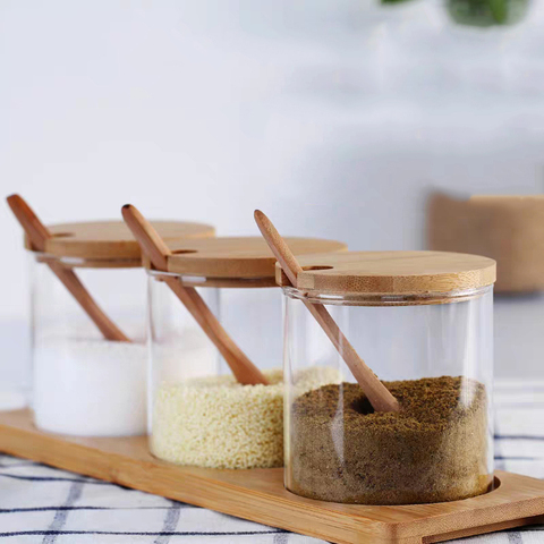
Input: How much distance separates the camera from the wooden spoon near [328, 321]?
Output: ~66.3 centimetres
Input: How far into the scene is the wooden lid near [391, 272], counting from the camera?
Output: ~64.4 centimetres
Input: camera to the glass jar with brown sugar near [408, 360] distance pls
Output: ~67.1 centimetres
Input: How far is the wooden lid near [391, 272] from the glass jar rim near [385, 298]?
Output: ~1.1 centimetres
